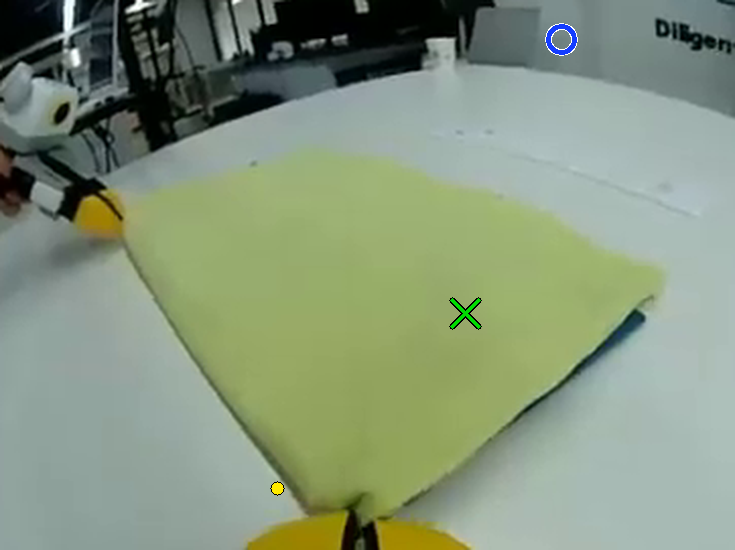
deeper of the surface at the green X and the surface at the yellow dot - the surface at the green X
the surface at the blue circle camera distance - 78.1 inches
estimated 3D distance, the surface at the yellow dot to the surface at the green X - 4.4 inches
